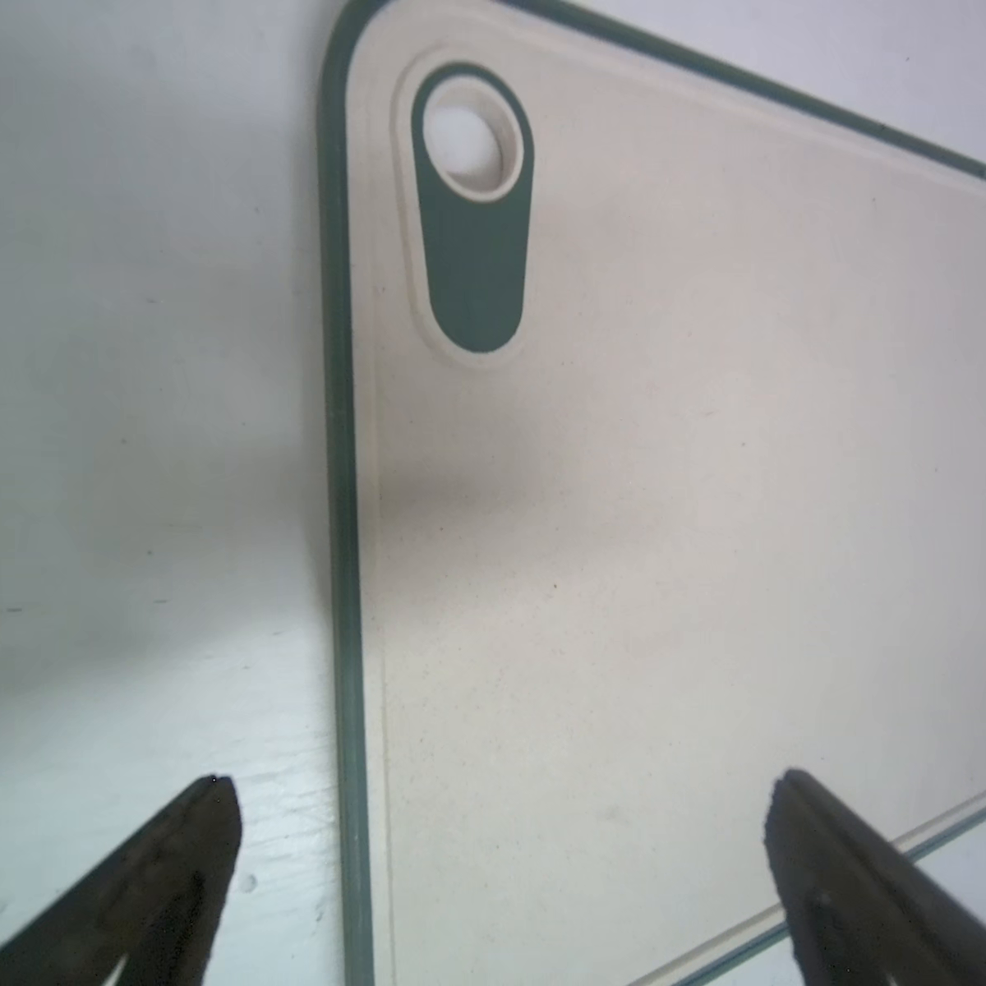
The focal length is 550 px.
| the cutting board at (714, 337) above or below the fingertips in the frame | Above |
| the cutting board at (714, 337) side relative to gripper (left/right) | Right |
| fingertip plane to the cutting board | 12cm |
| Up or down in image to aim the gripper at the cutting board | Up |
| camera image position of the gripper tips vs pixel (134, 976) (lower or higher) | Higher |
